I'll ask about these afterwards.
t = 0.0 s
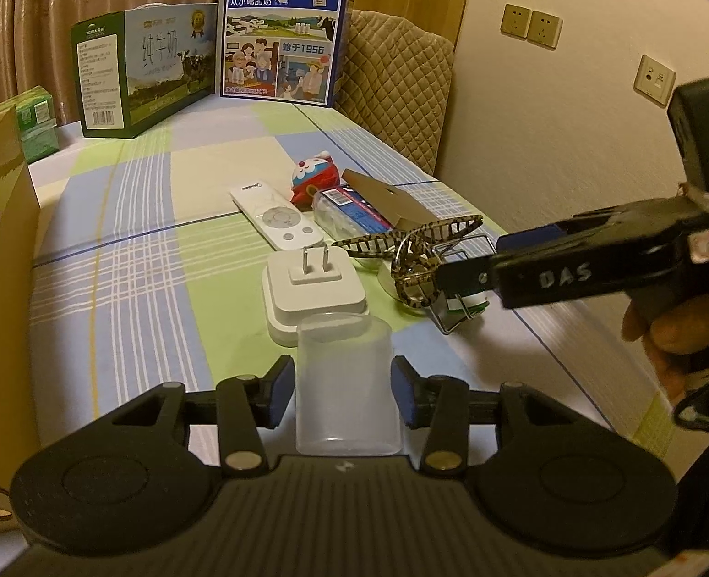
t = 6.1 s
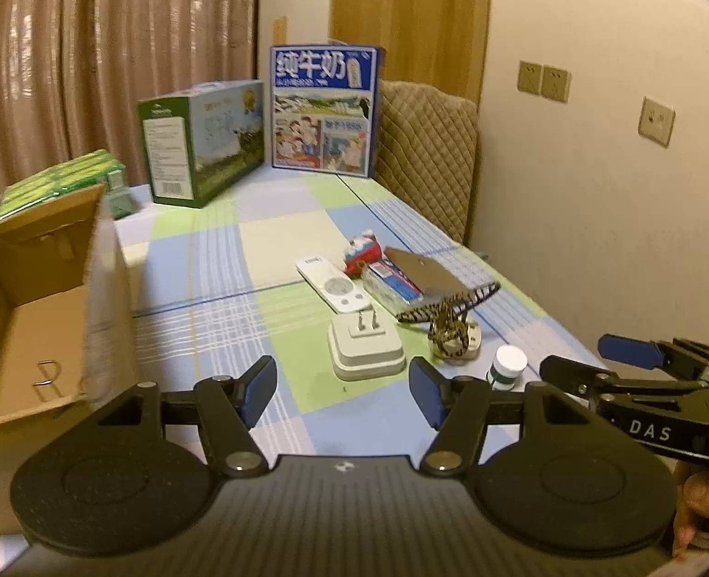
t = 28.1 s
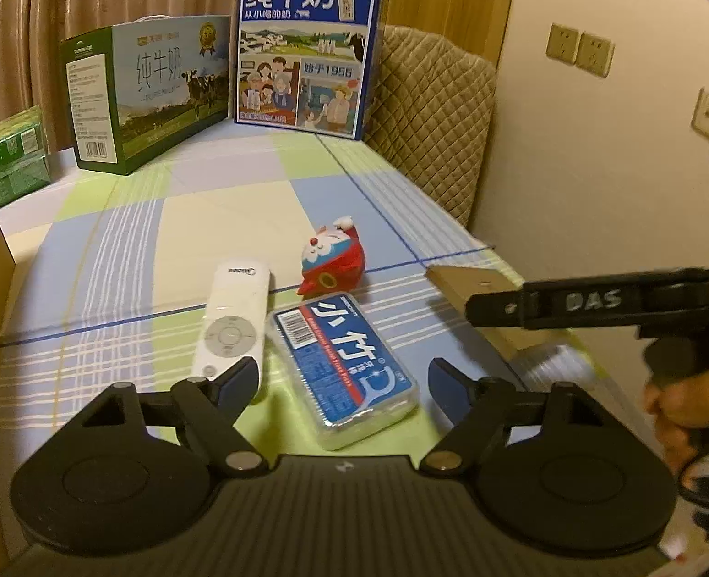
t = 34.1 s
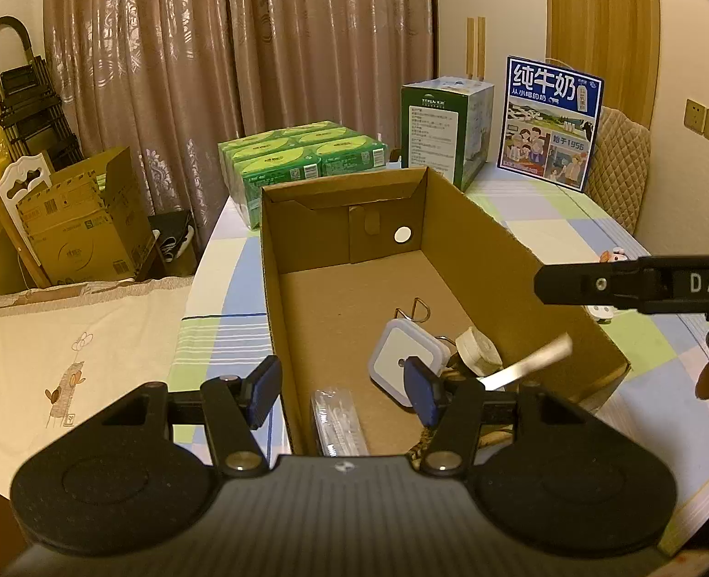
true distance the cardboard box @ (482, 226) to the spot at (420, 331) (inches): 4.9
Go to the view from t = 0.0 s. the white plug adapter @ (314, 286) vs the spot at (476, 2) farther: spot at (476, 2)
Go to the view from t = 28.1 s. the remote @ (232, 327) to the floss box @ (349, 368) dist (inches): 3.1
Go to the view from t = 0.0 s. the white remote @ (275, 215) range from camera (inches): 10.9
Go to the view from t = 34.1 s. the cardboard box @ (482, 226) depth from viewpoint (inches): 12.6
